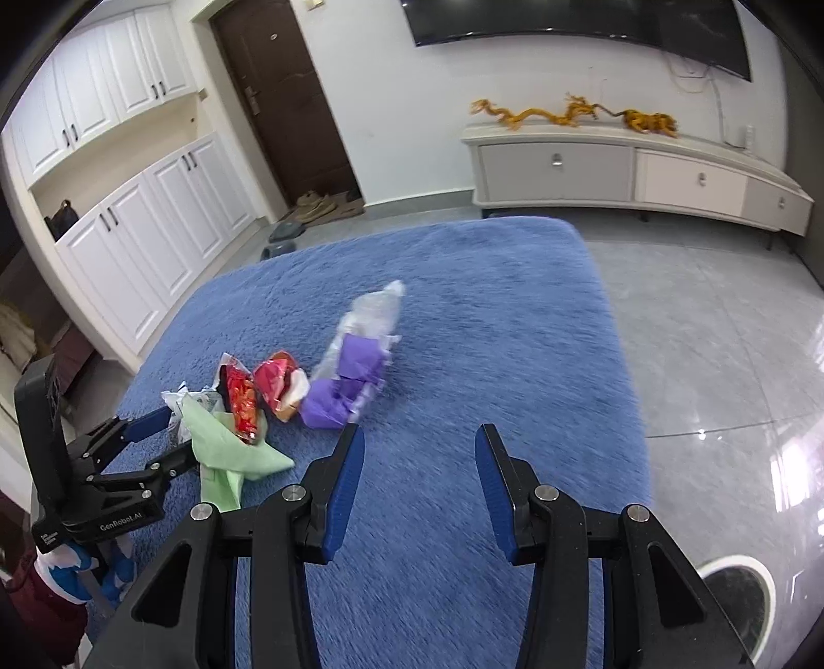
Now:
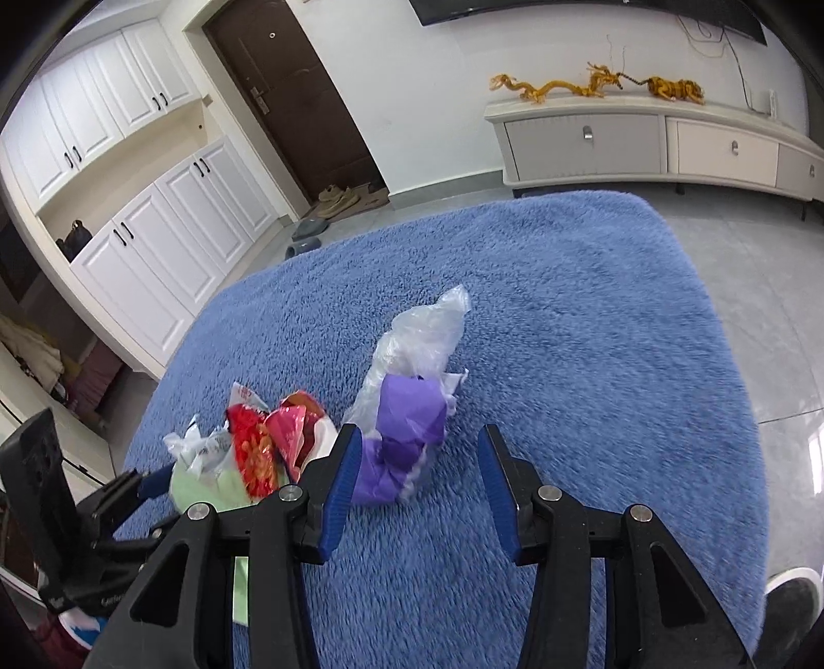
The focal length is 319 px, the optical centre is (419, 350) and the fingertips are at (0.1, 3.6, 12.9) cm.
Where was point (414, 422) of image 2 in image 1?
[360, 365]
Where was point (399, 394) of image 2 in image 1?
[352, 346]
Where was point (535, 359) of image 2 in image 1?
[453, 337]
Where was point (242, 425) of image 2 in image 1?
[233, 377]
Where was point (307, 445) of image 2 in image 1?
[285, 389]
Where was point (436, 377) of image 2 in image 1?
[379, 340]
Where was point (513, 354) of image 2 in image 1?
[437, 333]
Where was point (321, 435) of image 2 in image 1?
[296, 381]
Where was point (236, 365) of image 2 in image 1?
[223, 341]
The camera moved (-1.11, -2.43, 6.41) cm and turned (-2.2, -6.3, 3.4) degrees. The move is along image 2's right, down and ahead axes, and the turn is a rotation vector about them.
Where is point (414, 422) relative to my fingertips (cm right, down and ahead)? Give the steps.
In image 1: (360, 365)
Lens distortion: small
With the camera's turn undone = (360, 365) rotated by (2.2, 6.3, -3.4) degrees = (396, 355)
Parallax in y = 355 - 422 = -67 px
Pixels from centre = 355 - 350 = 5 px
Depth = (focal length × move down - pixels from centre × move ahead) / parallax = (319 × (-2.43) - 5 × 6.41) / (-67) = (-775.17 - 32.05) / (-67) = -807.22 / (-67) = 12.0 cm
Right of the camera = (x - centre x) × depth / focal length = (414 - 419) × 12.0 / 319 = -0.2 cm
Down from the camera = (y - centre y) × depth / focal length = (422 - 350) × 12.0 / 319 = 2.7 cm
Offset = (right, down, depth) - fingertips = (-0.2, 2.7, 12.0) - (0.1, 3.6, 12.9) = (-0.3, -0.9, -0.9) cm
Between the fingers? maybe
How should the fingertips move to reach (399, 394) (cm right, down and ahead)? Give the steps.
In image 1: (352, 346)
Lens distortion: small
With the camera's turn undone = (352, 346) rotated by (2.2, 6.3, -3.4) degrees = (387, 337)
Parallax in y = 337 - 394 = -57 px
Pixels from centre = 337 - 350 = -13 px
Depth = (focal length × move down - pixels from centre × move ahead) / parallax = (319 × (-2.43) - (-13) × 6.41) / (-57) = (-775.17 - (-83.33)) / (-57) = -691.84 / (-57) = 12.1 cm
Right of the camera = (x - centre x) × depth / focal length = (399 - 419) × 12.1 / 319 = -0.8 cm
Down from the camera = (y - centre y) × depth / focal length = (394 - 350) × 12.1 / 319 = 1.7 cm
Offset = (right, down, depth) - fingertips = (-0.8, 1.7, 12.1) - (0.1, 3.6, 12.9) = (-0.9, -1.9, -0.8) cm
Between the fingers? no
